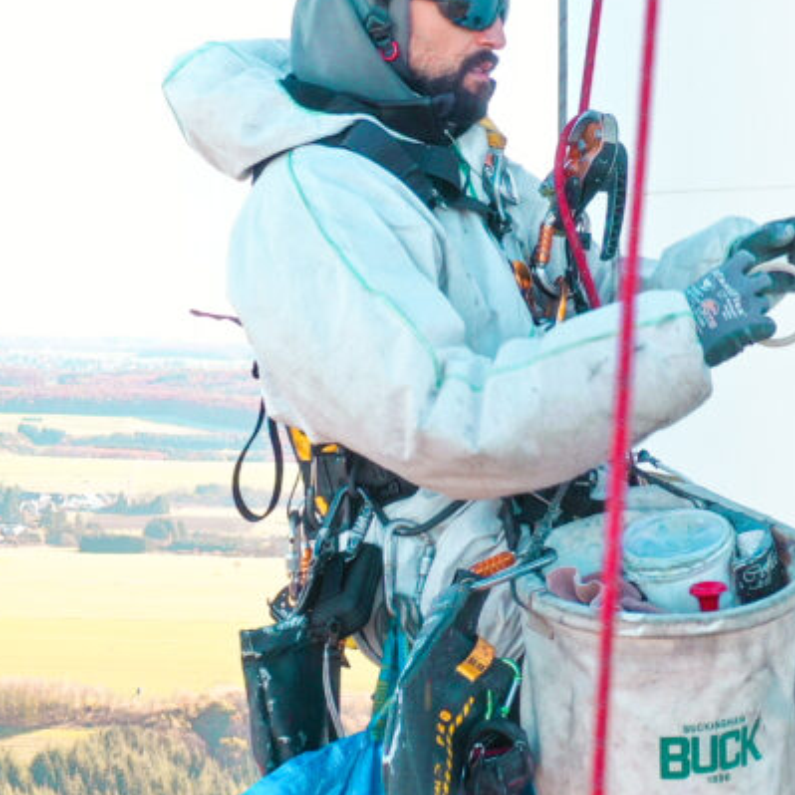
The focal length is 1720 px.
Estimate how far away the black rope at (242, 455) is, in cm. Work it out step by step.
Endpoints: (261, 397), (246, 522)
Real size ~ 19.7 cm
Apparent size = sqrt((261 - 246)**2 + (522 - 397)**2) = 126 px
Distance = focal length * real size / apparent size = 1720 * 19.7 / 126 = 268.9 cm
